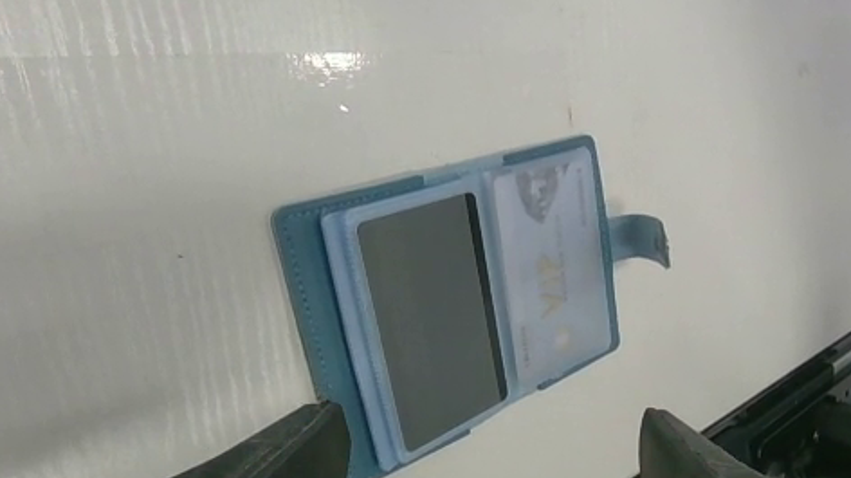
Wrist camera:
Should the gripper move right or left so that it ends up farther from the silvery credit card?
left
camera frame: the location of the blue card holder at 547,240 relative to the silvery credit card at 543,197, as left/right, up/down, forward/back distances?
right: 0.2 centimeters, down: 1.7 centimeters, forward: 0.4 centimeters
